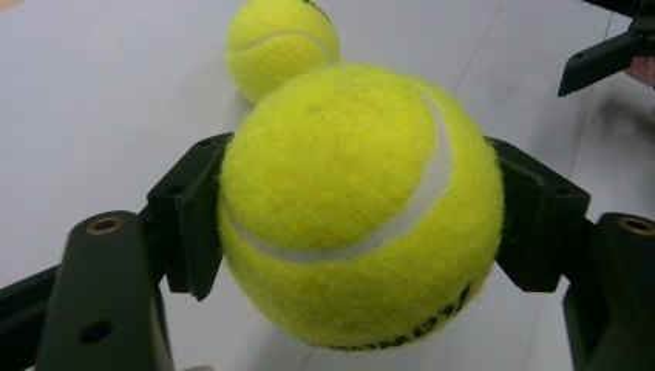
depth at the ball at pixel (359, 204) = 6.0 cm
nearer item, the point at (526, 61) vs the point at (521, 251) = the point at (521, 251)
how much farther the point at (108, 45) is than the point at (232, 231) = 15.7 cm
camera range to the point at (345, 214) = 6.1 cm
lens-to-point at (260, 265) distance = 6.9 cm
the point at (476, 141) depth estimate = 7.2 cm
true distance the point at (345, 214) to the ball at pixel (359, 204) = 0.3 cm
